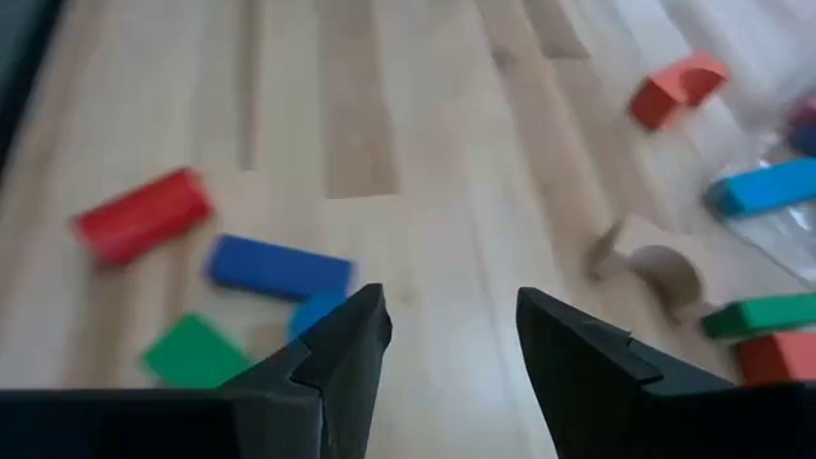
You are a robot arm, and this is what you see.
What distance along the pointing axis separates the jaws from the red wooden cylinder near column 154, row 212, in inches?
Roughly 4.3 in.

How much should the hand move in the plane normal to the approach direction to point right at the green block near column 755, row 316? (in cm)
To center the green block near column 755, row 316 on the tool axis, the gripper moves 16.2 cm to the right and 5.9 cm down.

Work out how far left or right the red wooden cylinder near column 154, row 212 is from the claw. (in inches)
Roughly 5.7 in to the left for the red wooden cylinder near column 154, row 212.

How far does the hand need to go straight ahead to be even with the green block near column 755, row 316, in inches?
Roughly 3.4 in.

